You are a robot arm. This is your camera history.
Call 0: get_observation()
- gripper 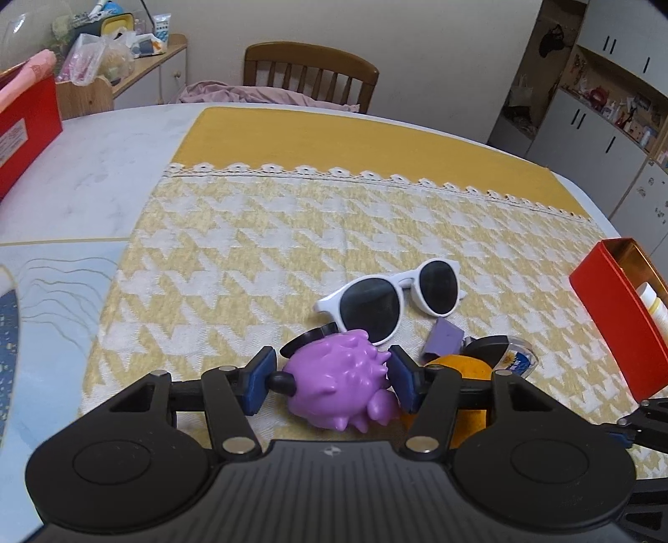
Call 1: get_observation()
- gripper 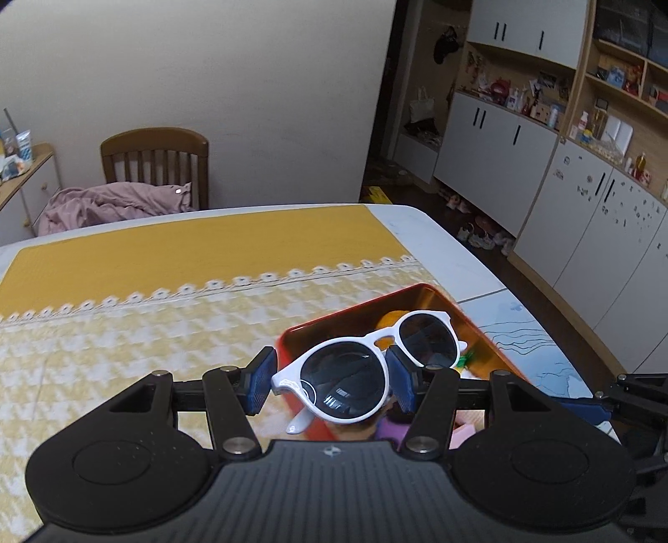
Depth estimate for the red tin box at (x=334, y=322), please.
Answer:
28.4 cm
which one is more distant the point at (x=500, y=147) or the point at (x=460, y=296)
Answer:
The point at (x=500, y=147)
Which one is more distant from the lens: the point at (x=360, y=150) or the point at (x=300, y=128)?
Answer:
The point at (x=360, y=150)
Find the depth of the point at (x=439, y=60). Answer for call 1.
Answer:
235.6 cm
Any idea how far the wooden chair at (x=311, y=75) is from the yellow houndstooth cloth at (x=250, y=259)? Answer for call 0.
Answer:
94.4 cm
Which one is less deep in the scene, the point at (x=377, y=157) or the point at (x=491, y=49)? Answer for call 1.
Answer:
The point at (x=491, y=49)
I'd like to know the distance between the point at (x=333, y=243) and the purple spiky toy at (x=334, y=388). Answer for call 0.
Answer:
14.3 cm
